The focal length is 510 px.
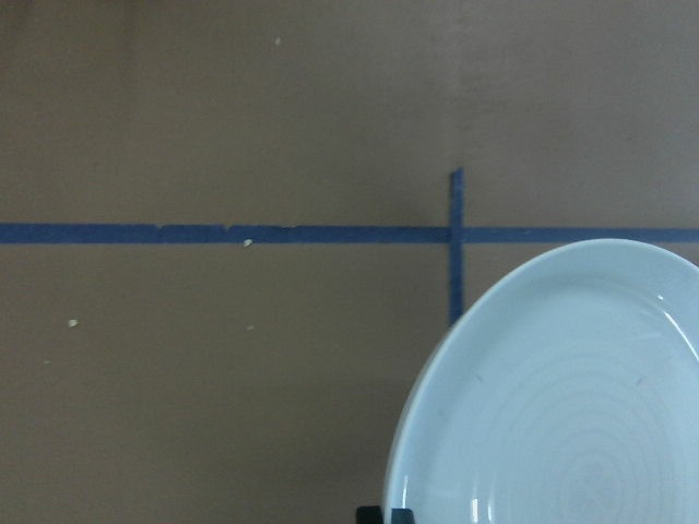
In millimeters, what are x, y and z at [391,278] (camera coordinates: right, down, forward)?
(24, 8, 288)

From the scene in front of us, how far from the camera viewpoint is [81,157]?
0.805ft

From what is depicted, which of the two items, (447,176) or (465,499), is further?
(447,176)

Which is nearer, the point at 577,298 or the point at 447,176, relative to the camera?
the point at 577,298

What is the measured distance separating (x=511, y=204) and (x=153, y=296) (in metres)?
0.21

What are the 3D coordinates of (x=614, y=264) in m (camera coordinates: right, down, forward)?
(0.104, 0.000, 0.200)

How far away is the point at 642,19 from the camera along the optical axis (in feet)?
1.16

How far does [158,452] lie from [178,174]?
139 mm

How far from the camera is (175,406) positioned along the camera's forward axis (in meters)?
0.25

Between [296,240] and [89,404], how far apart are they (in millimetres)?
129

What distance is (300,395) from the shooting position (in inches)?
10.58

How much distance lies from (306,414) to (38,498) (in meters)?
0.13

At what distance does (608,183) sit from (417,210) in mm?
141

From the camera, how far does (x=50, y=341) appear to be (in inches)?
9.39

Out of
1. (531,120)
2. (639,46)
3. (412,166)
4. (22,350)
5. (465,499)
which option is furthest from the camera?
(639,46)

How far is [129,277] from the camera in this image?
24.9 cm

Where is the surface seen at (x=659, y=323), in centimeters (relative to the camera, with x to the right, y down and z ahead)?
(12.9, 2.4, 21.1)

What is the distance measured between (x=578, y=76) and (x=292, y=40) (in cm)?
19.0

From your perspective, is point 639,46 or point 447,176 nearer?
point 447,176

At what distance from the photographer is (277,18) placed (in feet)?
0.91

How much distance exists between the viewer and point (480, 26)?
1.028 ft

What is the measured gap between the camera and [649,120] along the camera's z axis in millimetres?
350

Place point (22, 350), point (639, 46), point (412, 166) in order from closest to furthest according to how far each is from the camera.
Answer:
point (22, 350)
point (412, 166)
point (639, 46)
